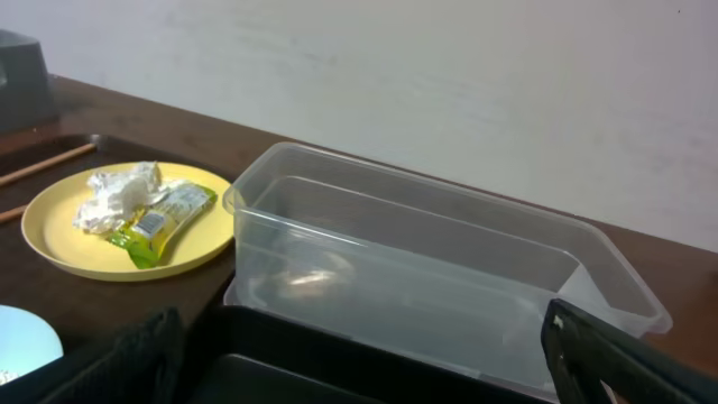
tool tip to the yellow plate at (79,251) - 32 cm
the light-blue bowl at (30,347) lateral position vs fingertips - 18 cm left
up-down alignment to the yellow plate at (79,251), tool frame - 10 cm down
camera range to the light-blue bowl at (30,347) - 20 cm
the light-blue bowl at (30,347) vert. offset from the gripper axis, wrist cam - 9 cm down
